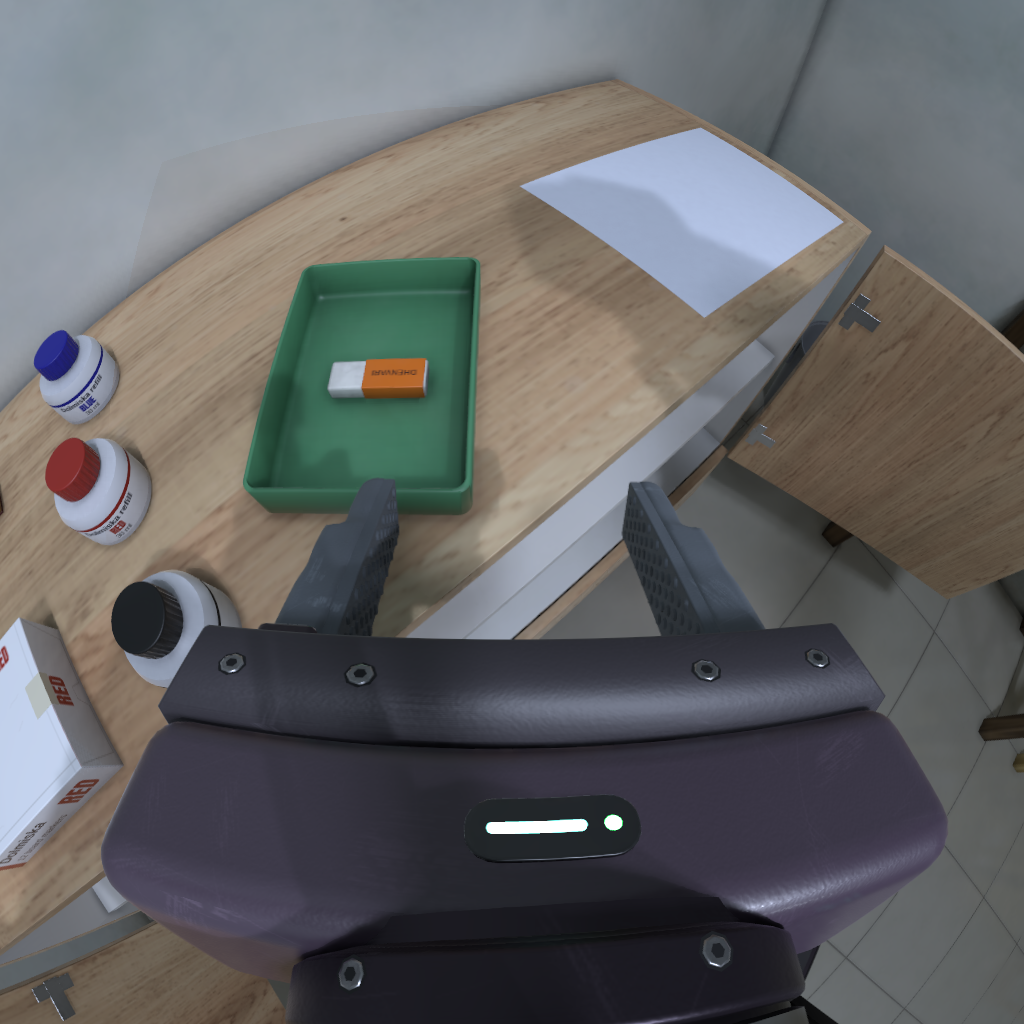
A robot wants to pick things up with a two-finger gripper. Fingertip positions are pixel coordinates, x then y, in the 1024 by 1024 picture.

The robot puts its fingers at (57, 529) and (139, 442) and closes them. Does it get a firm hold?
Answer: Yes

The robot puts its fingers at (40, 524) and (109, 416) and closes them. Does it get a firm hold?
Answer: No

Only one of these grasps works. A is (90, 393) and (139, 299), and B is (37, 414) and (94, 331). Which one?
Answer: B

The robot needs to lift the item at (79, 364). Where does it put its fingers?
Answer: [[40, 418], [108, 331]]

